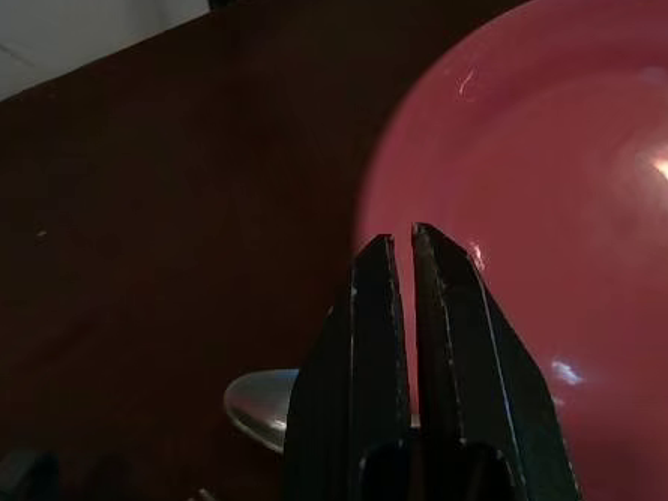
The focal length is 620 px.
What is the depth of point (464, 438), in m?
0.07
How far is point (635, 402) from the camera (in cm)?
16.8
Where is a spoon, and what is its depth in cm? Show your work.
Pixel: (266, 402)
Opposite edges: (250, 437), (263, 371)
Size in pixels = √((263 − 250)² + (437 − 371)²) = 67 px
True size ≈ 2.7 cm
Distance from the camera = focal length × true size / size in pixels = 620 × 2.7 / 67 = 25.0 cm
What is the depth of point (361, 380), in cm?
7.5
